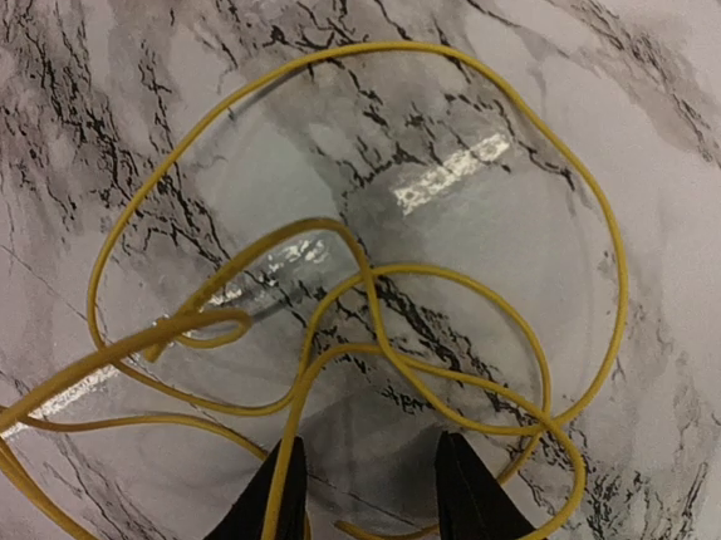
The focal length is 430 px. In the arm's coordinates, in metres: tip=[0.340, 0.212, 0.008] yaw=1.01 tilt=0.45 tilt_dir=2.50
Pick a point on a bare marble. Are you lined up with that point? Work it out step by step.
Bare marble: at (639, 44)
Spot straight below the gripper: (373, 453)
Offset right in the picture ≈ 0.074 m
Offset up in the picture ≈ 0.103 m
Picture right, in the arm's axes = (cos(yaw), sin(yaw)) = (cos(1.01), sin(1.01)) = (0.532, 0.847)
Picture up, in the arm's axes = (-sin(yaw), cos(yaw)) = (-0.847, 0.532)
Move = offset right · picture right + offset up · picture up = 0.074 · (0.532, 0.847) + 0.103 · (-0.847, 0.532) = (-0.048, 0.117) m
Target = tip + move = (0.340, 0.212) + (-0.048, 0.117) = (0.292, 0.329) m
Length of the move = √((-0.048)² + 0.117²) = 0.126 m
Lined up (within 0.02 m)? 0.126 ≥ 0.02, so no
